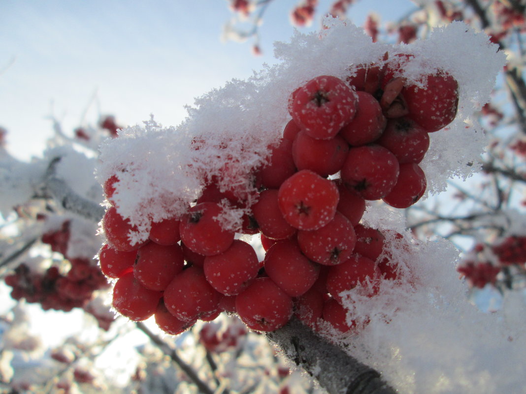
**Question:** If I'm looking through this camera, how far away is the spot at pixel (343, 289)? Use cm.
**Answer:** around 6.2 centimeters

**Question:** Let me know the depth of the red berry located at (323, 106). Use cm.
**Answer:** around 5.5 centimeters

**Question:** If I drew a straight line from the spot at pixel (441, 145) to the red berry located at (323, 106), how long would it be? Use cm.
**Answer:** around 3.2 centimeters

**Question:** How far does the clump of snow located at (264, 119) lie from the point of view of this shot? Use cm.
**Answer:** around 6.7 centimeters

**Question:** Find the distance between the spot at pixel (398, 141) and the camera. Use cm.
**Answer:** around 6.1 centimeters

**Question:** Estimate the camera's range to the spot at pixel (353, 66). Use cm.
**Answer:** around 6.4 centimeters

**Question:** Please report the distance between the lens and the spot at pixel (441, 145). Use cm.
**Answer:** around 7.5 centimeters

